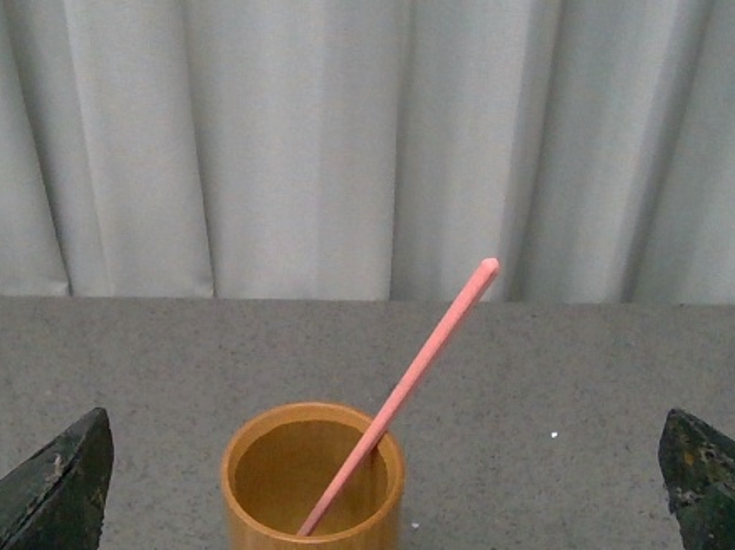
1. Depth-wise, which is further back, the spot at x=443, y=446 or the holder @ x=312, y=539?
The more distant is the spot at x=443, y=446.
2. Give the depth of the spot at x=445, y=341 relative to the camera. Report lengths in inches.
About 11.1 inches from the camera.
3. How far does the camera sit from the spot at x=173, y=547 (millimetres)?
The spot at x=173, y=547 sits about 398 millimetres away.
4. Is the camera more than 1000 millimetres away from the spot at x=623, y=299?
no
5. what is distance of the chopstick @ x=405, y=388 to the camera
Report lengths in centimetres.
Its depth is about 29.0 centimetres.
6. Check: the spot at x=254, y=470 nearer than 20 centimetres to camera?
no
